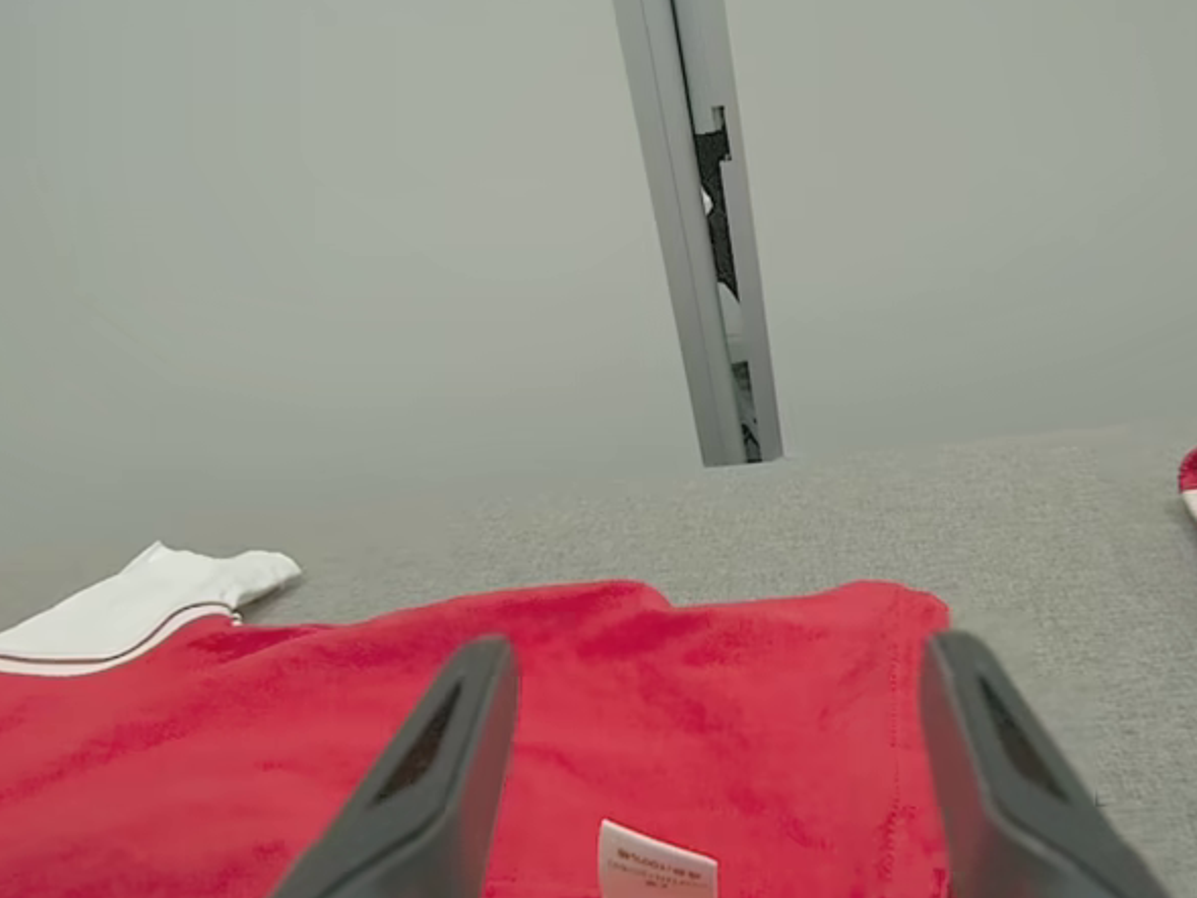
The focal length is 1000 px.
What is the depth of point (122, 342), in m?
0.765
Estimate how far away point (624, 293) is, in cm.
72.7
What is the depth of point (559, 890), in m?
0.236
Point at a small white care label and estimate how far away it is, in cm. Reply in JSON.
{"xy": [655, 876], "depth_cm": 21.8}
